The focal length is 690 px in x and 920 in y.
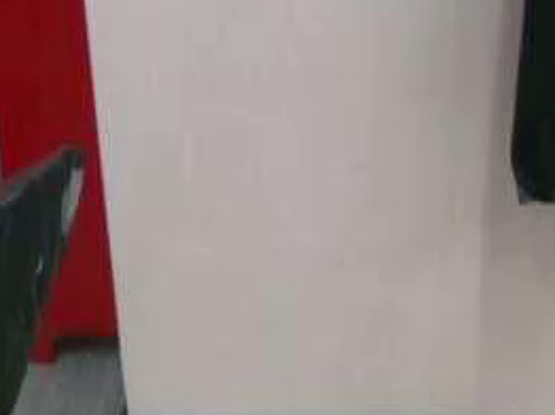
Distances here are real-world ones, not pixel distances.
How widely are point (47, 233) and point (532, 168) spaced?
1.680 feet

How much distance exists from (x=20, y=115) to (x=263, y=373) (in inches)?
14.03

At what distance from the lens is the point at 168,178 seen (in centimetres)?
66.5

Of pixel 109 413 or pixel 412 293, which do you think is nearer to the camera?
pixel 412 293

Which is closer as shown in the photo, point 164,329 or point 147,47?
point 147,47

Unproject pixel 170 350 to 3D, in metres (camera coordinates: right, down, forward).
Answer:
(-0.112, 0.113, 0.737)

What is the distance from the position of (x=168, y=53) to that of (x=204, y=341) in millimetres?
238

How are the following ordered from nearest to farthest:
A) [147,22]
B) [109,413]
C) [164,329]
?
[147,22]
[164,329]
[109,413]

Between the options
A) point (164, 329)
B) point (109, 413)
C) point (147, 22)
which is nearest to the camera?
point (147, 22)

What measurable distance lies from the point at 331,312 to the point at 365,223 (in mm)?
85

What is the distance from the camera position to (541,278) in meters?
0.68

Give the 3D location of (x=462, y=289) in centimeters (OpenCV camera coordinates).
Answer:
(18.9, 6.1, 69.3)

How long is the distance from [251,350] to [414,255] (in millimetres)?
188

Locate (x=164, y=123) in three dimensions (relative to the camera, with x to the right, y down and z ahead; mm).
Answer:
(-105, -60, 645)

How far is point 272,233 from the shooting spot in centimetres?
68.1

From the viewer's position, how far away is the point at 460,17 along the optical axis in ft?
1.95

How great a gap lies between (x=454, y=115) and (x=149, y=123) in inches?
11.18

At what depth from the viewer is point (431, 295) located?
0.70 metres

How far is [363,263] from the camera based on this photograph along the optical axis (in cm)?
68.8

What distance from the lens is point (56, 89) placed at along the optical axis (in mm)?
780

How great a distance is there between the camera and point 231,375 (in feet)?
2.44

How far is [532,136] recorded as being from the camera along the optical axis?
553mm

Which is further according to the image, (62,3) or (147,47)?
(62,3)
